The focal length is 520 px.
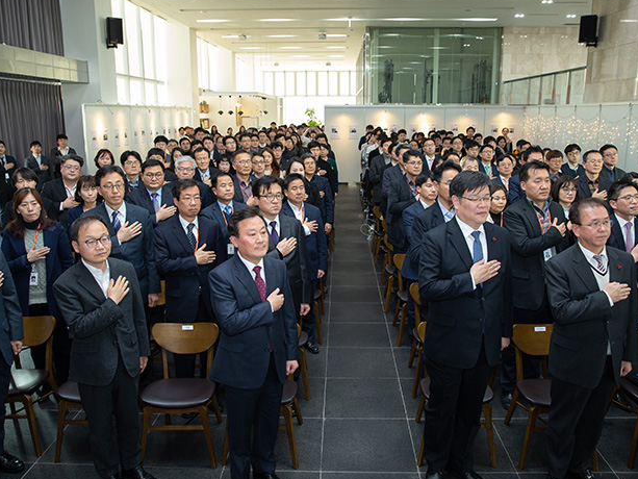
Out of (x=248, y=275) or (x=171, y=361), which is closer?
(x=248, y=275)

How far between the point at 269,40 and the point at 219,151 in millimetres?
13220

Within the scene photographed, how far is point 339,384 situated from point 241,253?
2073mm

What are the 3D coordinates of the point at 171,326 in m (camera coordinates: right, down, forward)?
(-1.02, 0.60, 3.62)

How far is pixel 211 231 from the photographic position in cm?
414

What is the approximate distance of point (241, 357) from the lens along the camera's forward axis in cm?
285

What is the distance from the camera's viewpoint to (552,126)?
13771 mm

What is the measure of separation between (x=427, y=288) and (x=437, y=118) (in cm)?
1490

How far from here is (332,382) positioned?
14.9 ft

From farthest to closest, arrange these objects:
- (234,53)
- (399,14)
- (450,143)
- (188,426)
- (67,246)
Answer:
(234,53) > (399,14) > (450,143) > (67,246) > (188,426)

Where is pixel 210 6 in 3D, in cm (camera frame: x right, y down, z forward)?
(-320, -688, 1550)

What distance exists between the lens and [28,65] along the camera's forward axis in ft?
31.9

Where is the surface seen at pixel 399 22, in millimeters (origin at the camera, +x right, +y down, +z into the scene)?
(2750, -7447, 17937)

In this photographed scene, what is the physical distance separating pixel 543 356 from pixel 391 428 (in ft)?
3.97

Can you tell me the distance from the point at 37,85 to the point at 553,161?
36.5 feet

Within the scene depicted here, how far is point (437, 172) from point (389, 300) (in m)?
2.32

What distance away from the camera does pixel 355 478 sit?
3291 millimetres

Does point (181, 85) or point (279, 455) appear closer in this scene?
point (279, 455)

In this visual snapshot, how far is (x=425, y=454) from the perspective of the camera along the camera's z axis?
3240mm

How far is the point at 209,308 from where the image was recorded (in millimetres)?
4039

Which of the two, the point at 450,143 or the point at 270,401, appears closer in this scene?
the point at 270,401

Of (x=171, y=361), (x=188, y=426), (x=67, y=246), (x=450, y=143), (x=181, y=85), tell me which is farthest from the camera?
(x=181, y=85)

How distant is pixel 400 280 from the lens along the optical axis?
17.7 feet
